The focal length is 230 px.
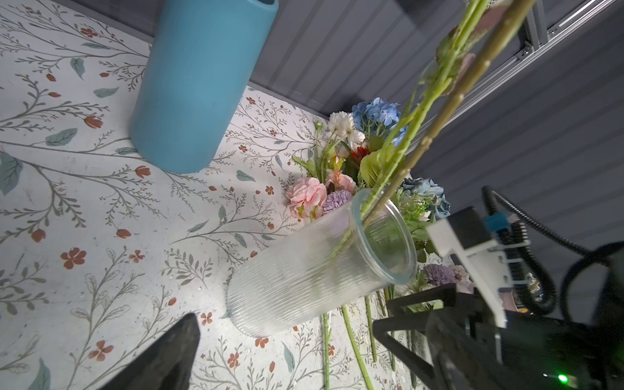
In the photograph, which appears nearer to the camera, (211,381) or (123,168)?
(211,381)

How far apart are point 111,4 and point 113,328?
0.44 m

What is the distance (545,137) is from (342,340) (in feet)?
2.40

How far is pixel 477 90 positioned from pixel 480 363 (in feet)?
2.96

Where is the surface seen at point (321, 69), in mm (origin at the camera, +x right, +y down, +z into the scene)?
(22, -280, 547)

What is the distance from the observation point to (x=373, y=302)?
0.41 metres

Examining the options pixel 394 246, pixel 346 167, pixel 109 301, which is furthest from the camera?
pixel 346 167

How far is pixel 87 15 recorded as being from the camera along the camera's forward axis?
326mm

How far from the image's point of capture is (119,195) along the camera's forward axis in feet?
0.81

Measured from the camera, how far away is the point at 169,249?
0.832 ft

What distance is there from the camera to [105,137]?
0.27 meters

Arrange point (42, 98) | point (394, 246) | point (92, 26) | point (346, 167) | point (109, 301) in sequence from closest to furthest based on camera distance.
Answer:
1. point (394, 246)
2. point (109, 301)
3. point (42, 98)
4. point (92, 26)
5. point (346, 167)

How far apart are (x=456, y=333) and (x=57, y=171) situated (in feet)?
1.11

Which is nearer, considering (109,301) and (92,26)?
(109,301)

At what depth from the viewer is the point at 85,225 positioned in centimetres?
22.0

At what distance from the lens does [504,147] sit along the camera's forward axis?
26.85 inches

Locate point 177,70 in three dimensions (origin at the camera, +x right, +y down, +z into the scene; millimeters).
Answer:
(-118, -101, 200)

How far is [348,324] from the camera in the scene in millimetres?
353

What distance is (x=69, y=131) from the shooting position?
24.7 centimetres

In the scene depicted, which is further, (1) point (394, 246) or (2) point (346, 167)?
(2) point (346, 167)

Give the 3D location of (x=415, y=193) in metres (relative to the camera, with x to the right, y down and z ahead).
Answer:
(0.242, -0.004, 0.535)

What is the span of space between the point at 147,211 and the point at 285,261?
174 mm

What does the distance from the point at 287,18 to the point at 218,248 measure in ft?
1.35
